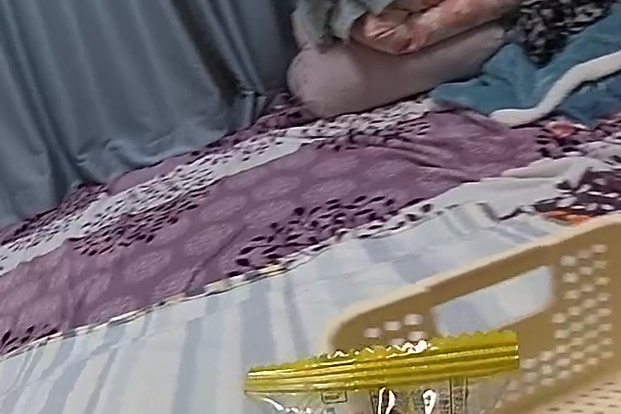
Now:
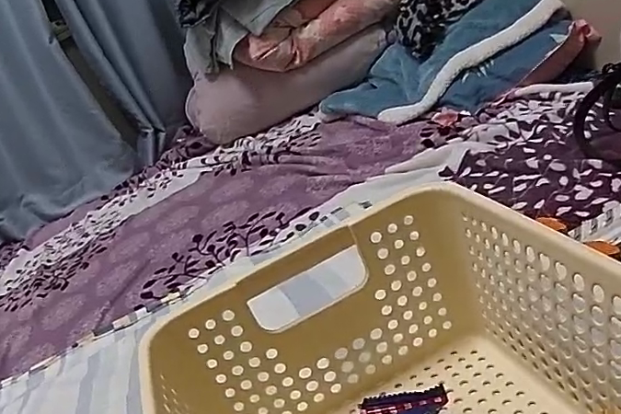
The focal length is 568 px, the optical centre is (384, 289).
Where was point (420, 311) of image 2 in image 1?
[589, 339]
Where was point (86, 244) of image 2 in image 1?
[175, 198]
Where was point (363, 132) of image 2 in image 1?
[475, 128]
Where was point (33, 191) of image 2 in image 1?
[121, 136]
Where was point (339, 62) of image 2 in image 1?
[453, 53]
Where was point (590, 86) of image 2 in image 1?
out of view
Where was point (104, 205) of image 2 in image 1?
[195, 161]
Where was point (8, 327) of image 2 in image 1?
[85, 272]
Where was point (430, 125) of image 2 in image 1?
[545, 133]
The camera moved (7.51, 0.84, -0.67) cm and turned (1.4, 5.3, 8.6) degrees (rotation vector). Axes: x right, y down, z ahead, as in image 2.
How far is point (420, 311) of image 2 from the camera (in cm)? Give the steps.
Same point in image 1: (589, 339)
Lens distortion: too large to triangulate
Depth by eye ≈ 34.7 cm
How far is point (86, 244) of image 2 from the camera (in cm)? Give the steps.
Same point in image 1: (175, 198)
Lens distortion: too large to triangulate
Depth by eye ≈ 114.6 cm
